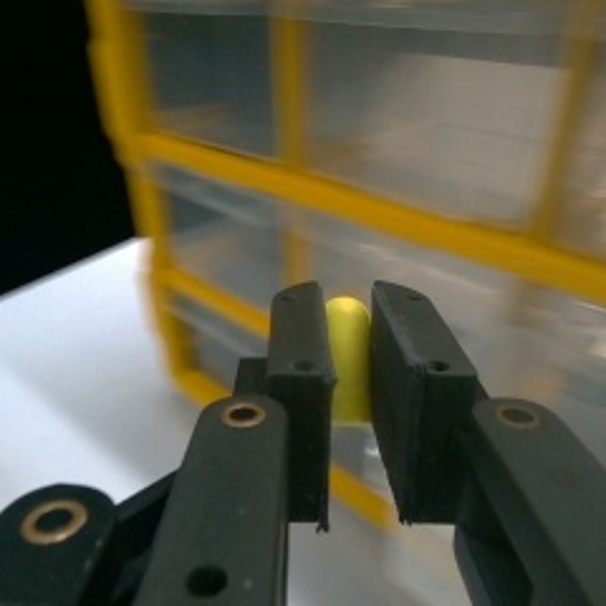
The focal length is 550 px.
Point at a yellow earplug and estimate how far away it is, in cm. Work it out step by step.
Pixel: (347, 311)
Endpoints: (348, 299), (348, 422)
Size in pixels = 422 - 299 = 123 px
Real size ≈ 2.2 cm
Depth = focal length × real size / size in pixels = 550 × 2.2 / 123 = 9.8 cm
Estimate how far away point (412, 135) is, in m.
0.221
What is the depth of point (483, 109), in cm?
19.7
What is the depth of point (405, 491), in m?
0.080
